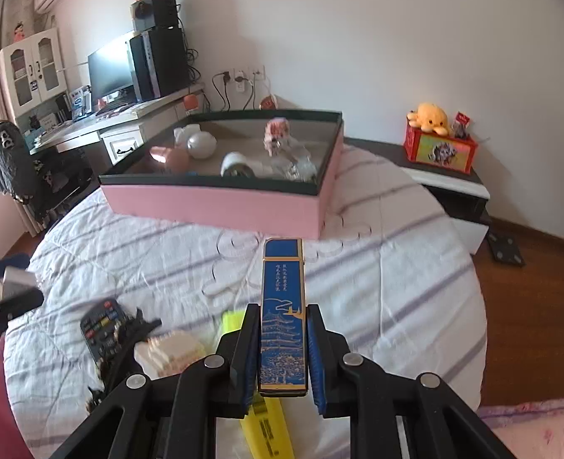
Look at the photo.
viewer distance to the point at [311, 298]	18.5 cm
camera-nearest of the monitor at [110, 70] and the slim blue-and-gold lighter at [284, 309]	The slim blue-and-gold lighter
depth to the point at [210, 34]	107.0 cm
the white striped bedspread at [370, 255] distance from the slim blue-and-gold lighter at [284, 309]	13.4 cm
real distance the point at [125, 102] to the monitor at [110, 70]	30.4 cm
